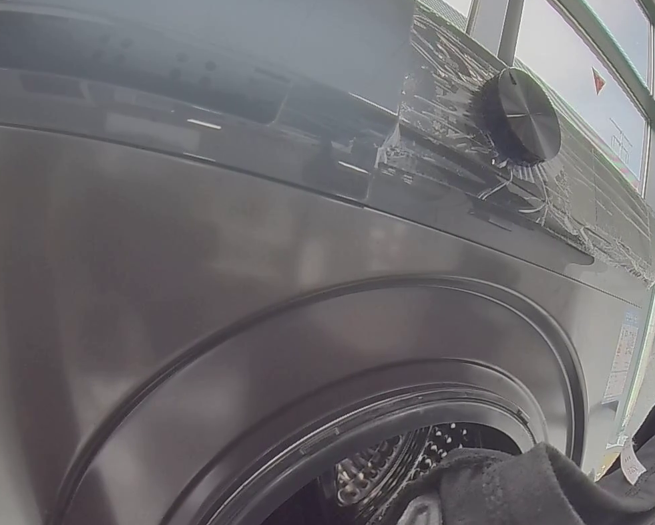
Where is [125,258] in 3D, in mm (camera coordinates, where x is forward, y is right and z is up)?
(123, -72, 3)

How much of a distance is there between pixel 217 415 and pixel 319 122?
0.127m

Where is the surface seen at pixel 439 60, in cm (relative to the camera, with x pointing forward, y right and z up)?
(16.1, 5.0, 10.5)

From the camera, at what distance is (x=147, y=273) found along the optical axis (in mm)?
126

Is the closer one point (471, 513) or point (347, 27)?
point (471, 513)

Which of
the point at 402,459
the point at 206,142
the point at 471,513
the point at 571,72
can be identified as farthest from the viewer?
the point at 571,72

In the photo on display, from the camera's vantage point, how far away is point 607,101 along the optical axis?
4.035 feet

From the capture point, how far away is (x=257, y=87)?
129 mm

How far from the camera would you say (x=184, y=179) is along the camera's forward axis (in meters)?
0.127

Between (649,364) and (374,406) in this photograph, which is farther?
(649,364)

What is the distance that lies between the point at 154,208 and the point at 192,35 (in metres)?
0.062

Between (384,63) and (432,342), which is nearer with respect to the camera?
(384,63)

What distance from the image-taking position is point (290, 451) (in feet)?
0.505

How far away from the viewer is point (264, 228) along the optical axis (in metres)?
0.139

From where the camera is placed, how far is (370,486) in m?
0.521

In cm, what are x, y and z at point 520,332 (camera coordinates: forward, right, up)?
(20.8, 13.0, -4.7)

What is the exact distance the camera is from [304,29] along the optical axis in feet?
0.430

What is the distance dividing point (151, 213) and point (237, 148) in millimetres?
38

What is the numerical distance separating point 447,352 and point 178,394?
0.143 m

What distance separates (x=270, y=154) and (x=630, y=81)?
6.840 ft

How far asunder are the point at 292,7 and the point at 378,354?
163mm

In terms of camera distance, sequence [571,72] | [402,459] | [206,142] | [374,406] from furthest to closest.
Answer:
1. [571,72]
2. [402,459]
3. [374,406]
4. [206,142]

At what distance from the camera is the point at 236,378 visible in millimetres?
145
